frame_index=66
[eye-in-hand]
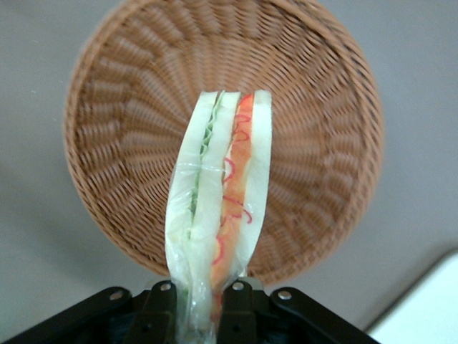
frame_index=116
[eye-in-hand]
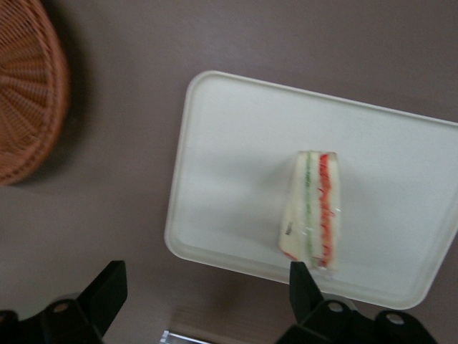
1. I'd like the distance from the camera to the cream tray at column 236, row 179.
Approximately 0.379 metres.
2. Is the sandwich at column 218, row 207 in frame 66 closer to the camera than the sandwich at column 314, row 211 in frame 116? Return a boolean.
True
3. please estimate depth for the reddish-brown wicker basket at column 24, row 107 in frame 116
Approximately 0.373 metres.
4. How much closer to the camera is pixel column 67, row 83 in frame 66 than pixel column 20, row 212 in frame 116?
0.125 metres.
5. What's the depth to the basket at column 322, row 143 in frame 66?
Approximately 0.280 metres.
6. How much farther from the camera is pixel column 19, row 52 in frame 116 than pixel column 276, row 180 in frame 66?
0.053 metres.
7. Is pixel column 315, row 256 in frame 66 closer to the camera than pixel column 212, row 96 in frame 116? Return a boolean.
True
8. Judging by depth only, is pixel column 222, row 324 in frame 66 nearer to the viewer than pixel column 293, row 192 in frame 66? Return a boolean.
True
